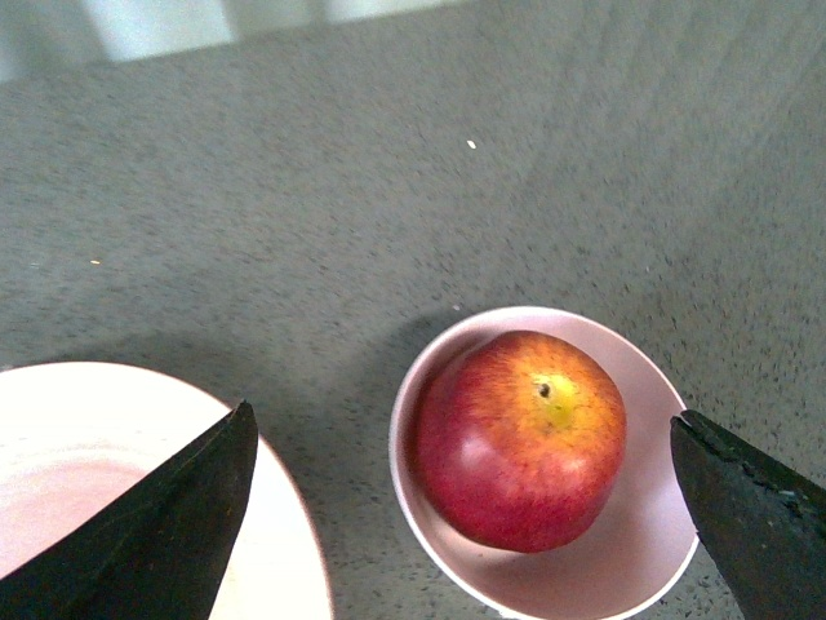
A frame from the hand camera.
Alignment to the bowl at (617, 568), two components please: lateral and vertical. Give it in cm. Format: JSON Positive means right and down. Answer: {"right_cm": 6.6, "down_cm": 10.2}
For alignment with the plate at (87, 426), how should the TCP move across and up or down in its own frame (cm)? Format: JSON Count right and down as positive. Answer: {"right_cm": -15.2, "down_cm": 8.5}
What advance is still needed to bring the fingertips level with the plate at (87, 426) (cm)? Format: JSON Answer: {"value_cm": 9.4}
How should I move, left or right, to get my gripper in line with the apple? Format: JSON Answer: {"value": "right"}
